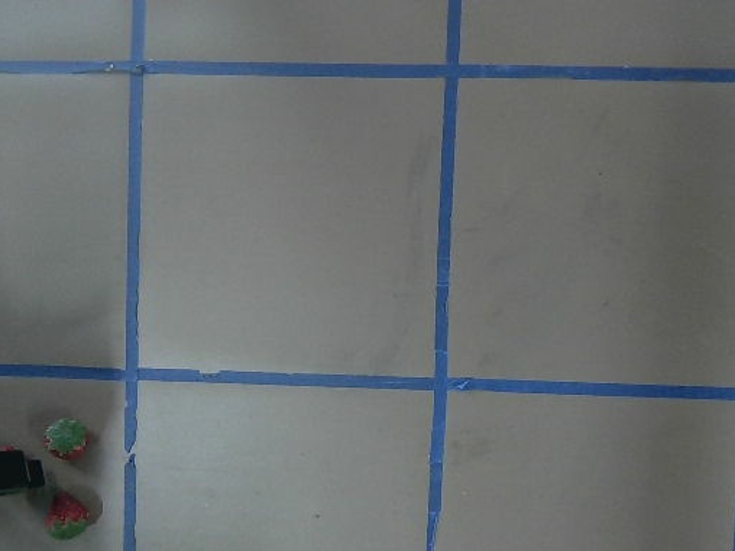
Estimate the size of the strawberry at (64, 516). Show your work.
Actual size ≈ 3.1 cm
Edges: (52, 504), (80, 533)
Size in pixels = √((80 - 52)² + (533 - 504)²) = 40 px
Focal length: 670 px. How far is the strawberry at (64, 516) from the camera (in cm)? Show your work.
Distance = focal length × actual size / size in pixels = 670 × 3.1 / 40 = 51.9 cm
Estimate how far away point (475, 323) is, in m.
0.520
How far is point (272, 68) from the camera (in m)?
0.514
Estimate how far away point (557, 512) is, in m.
0.527
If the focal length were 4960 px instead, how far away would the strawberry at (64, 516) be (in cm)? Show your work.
Distance = focal length × actual size / size in pixels = 4960 × 3.1 / 40 = 384.4 cm
